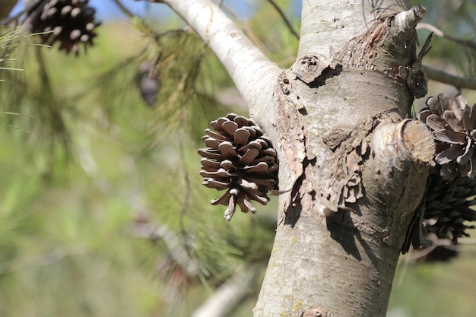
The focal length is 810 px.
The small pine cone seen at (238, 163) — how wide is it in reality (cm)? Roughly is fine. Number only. 5
